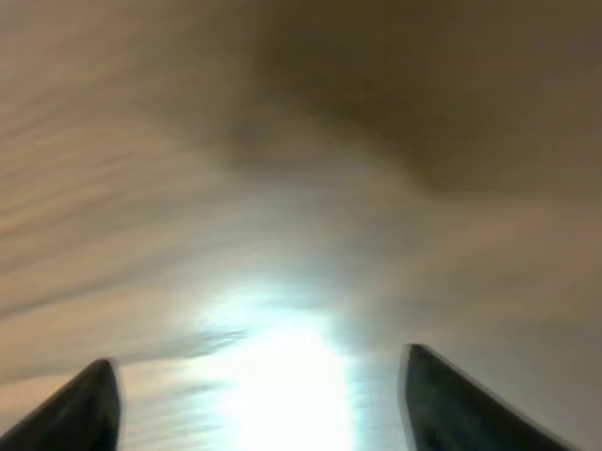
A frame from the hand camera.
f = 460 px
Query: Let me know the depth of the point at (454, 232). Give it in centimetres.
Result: 14.1 centimetres.
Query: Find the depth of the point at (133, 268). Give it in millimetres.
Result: 157 millimetres.
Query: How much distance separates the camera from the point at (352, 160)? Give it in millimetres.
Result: 139 millimetres.
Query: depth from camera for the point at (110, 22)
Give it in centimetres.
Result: 13.6 centimetres.
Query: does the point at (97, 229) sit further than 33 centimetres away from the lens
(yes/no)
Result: No.
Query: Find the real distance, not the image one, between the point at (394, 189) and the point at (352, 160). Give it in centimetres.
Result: 1.5 centimetres.
